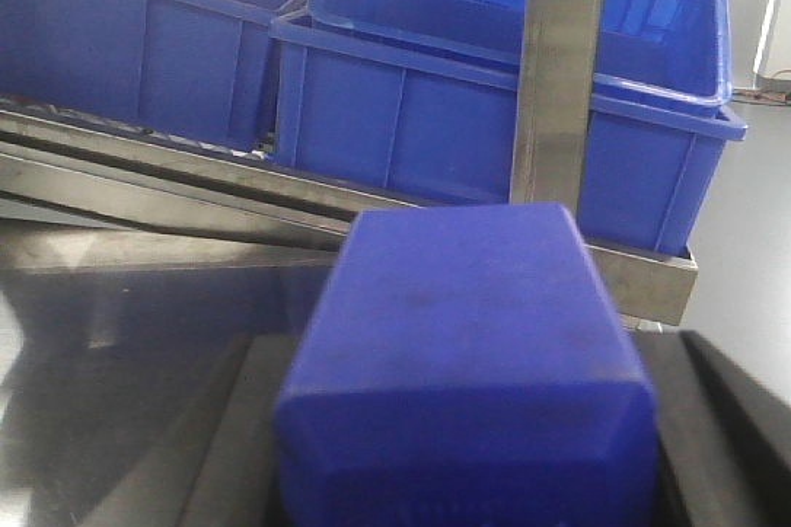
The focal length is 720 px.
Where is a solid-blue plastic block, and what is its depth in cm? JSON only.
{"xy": [466, 296], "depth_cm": 9.0}
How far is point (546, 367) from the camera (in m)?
0.076
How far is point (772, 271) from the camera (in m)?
2.138
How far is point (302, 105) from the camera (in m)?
0.723
